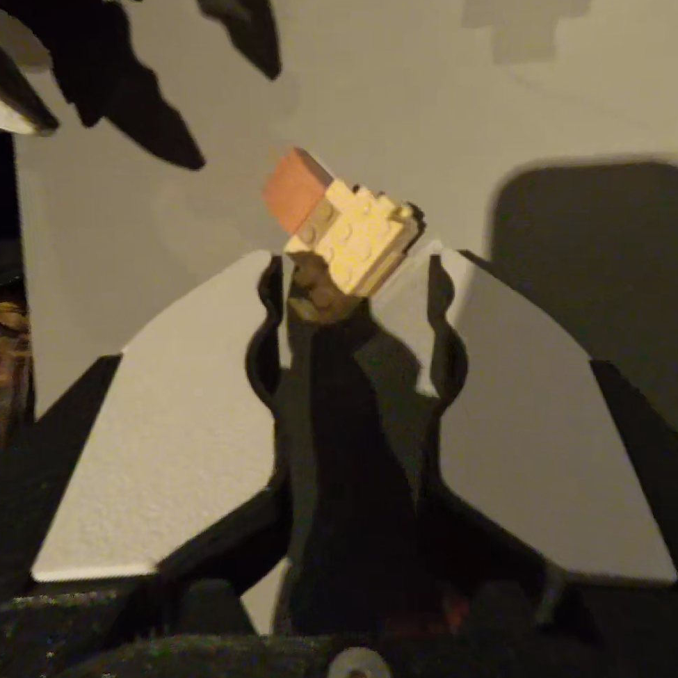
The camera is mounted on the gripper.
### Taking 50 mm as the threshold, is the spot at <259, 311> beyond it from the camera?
Yes.

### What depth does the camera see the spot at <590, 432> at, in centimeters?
~8.0 cm.

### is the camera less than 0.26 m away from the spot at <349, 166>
Yes.

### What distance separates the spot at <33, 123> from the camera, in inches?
~5.0 in.

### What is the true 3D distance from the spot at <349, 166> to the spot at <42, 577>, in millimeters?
~127 mm.

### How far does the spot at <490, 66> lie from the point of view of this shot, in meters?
~0.139 m.

